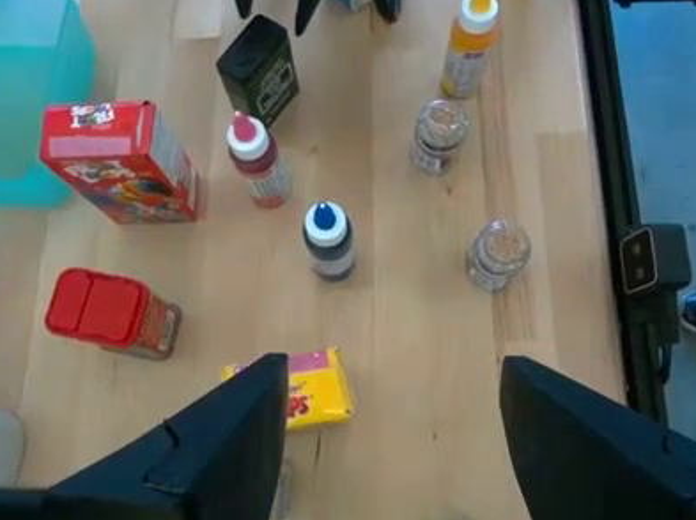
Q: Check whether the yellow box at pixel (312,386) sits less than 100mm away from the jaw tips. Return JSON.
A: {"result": false}
